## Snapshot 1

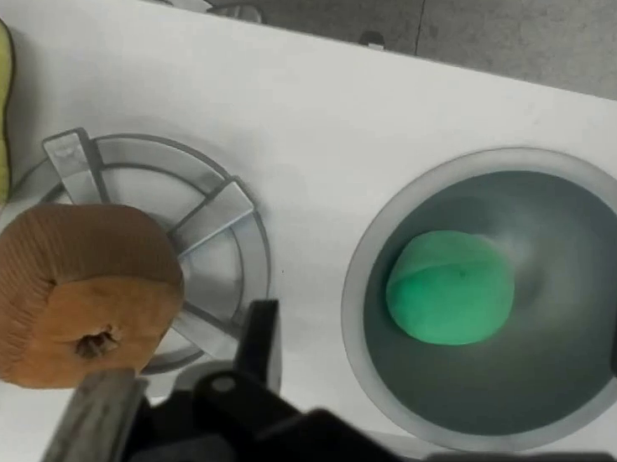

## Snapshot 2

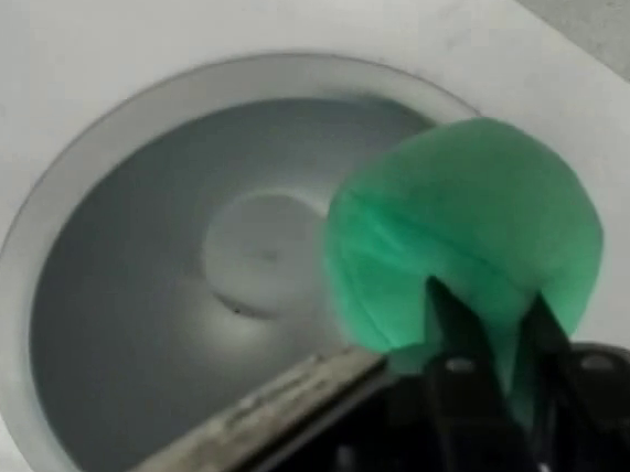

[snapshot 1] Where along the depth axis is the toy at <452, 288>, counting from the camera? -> 0.299 m
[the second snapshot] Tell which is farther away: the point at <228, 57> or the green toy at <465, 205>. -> The point at <228, 57>
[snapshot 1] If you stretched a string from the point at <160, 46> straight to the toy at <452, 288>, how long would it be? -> 0.178 m
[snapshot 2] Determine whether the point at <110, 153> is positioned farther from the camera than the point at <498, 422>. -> Yep
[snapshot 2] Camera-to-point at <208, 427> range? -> 0.111 m
